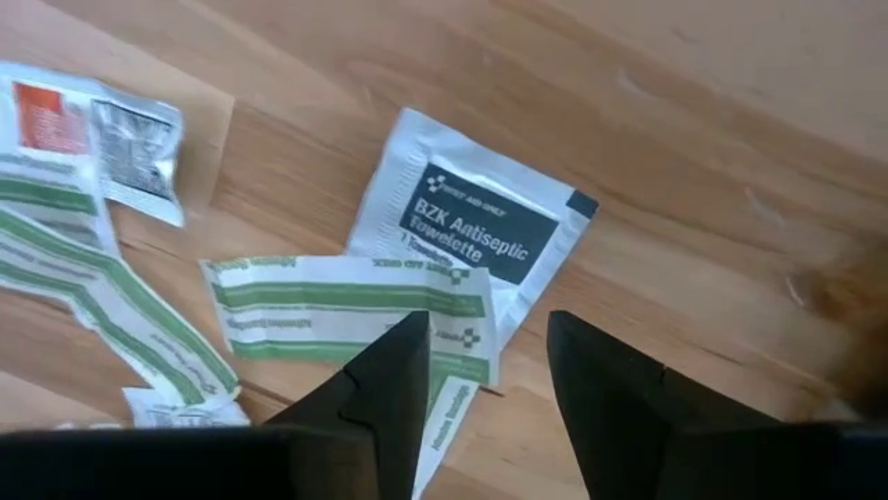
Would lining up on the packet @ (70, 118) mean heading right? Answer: No
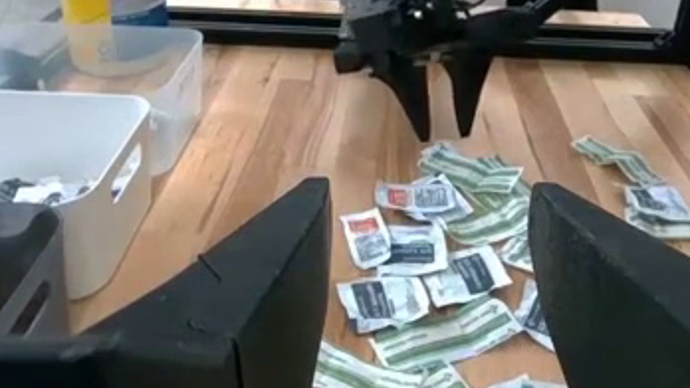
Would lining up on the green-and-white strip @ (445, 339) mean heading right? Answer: Yes
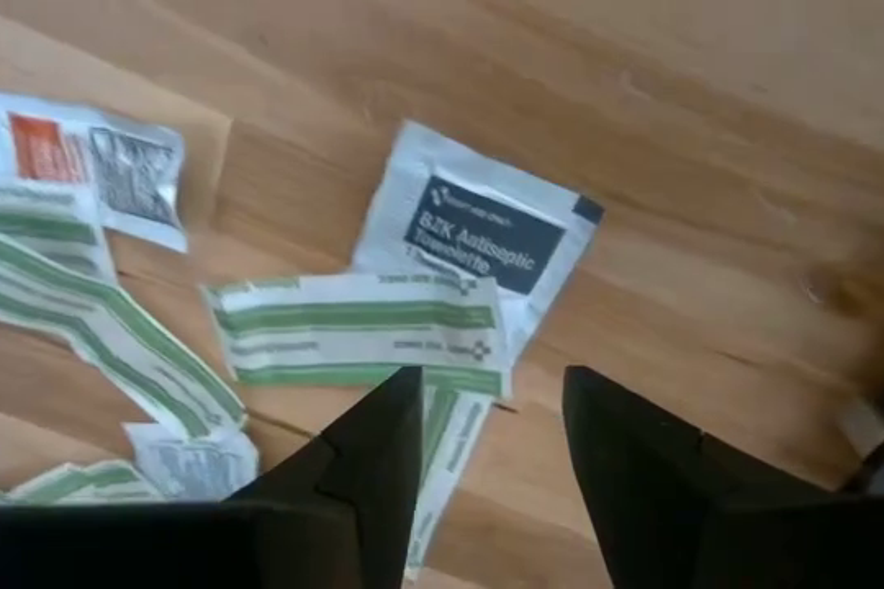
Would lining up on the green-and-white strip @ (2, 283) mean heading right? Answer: No
